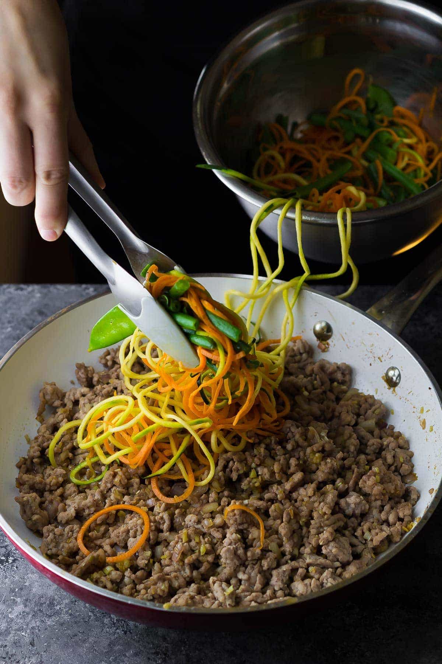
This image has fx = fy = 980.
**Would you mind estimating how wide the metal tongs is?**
approximately 3.6cm

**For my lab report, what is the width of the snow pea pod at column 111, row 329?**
approximately 2.0cm

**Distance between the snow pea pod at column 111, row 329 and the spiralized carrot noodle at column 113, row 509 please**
approximately 11.8cm

